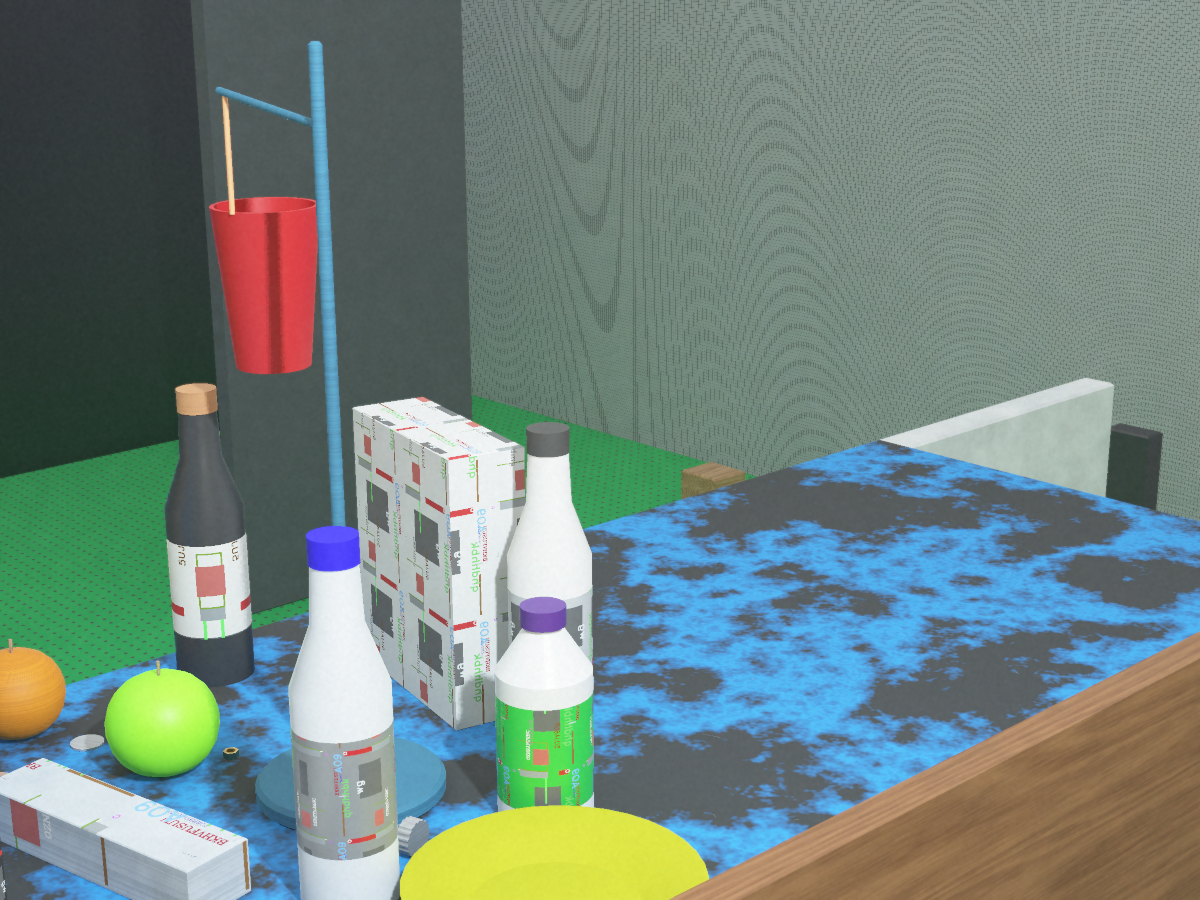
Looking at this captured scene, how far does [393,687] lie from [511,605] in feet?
0.568

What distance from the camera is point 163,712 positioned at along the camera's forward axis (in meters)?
1.193

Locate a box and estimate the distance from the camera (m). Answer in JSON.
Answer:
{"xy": [437, 550], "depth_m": 1.275}

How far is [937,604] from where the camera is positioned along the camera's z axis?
1531 mm

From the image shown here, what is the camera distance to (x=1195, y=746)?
984 mm

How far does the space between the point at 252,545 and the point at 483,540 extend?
254.3 cm

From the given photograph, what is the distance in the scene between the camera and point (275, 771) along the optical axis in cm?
120.4

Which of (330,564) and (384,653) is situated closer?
(330,564)

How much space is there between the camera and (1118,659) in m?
1.415

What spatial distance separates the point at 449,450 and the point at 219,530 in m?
0.208

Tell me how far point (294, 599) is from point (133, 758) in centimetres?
265.2

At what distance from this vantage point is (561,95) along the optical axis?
495.2cm

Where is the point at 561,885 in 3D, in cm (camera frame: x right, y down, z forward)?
(-2.3, 26.5, 107.8)

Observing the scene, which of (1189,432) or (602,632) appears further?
(1189,432)

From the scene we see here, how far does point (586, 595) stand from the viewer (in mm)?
1244

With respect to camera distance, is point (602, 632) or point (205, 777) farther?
point (602, 632)

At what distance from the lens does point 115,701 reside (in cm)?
120.7

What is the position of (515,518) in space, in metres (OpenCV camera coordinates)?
(-0.061, 0.049, 1.277)
